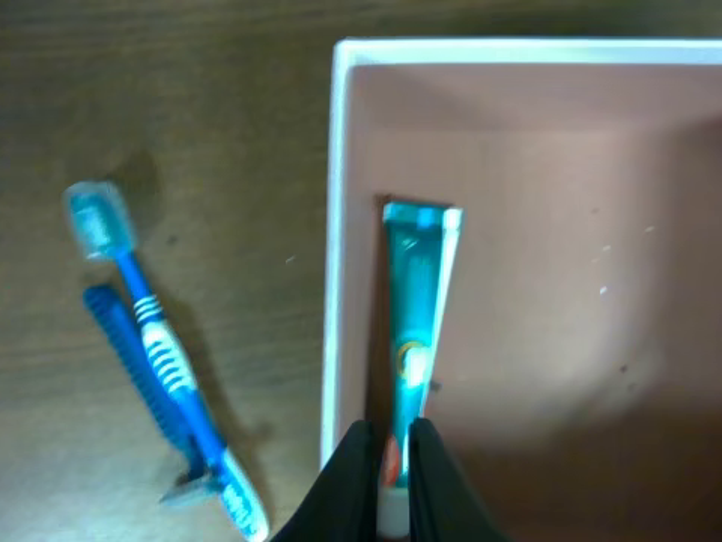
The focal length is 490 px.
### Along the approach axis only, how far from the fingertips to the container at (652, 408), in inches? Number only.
4.1

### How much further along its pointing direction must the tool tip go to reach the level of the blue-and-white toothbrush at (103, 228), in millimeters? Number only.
134

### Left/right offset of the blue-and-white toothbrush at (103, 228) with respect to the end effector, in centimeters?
13.2 to the left

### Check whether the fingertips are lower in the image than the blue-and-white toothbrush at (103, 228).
yes

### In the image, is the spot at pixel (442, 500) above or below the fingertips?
below

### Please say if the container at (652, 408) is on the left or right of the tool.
right

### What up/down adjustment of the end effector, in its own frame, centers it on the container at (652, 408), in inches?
3.3 down

